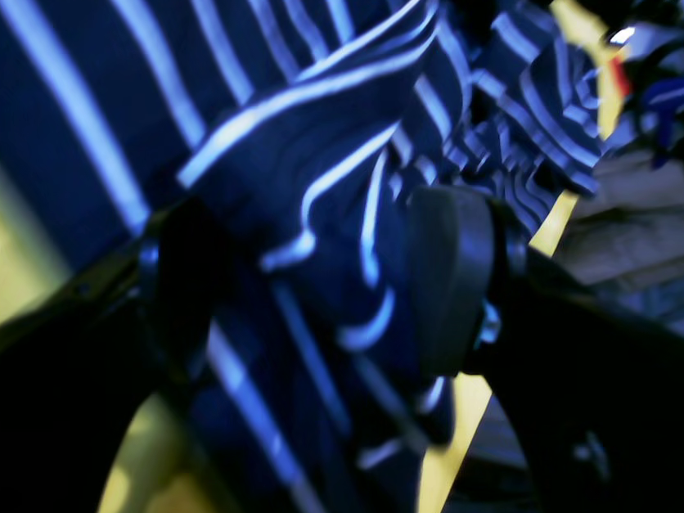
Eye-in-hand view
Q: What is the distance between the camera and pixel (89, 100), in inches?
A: 4.7 inches
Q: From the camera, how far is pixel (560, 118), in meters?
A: 0.324 meters
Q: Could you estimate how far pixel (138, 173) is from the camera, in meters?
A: 0.129 meters
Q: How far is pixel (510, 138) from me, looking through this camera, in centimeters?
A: 29.3 centimeters
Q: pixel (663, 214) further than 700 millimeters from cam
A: yes
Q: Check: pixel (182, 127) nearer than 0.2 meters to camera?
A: yes
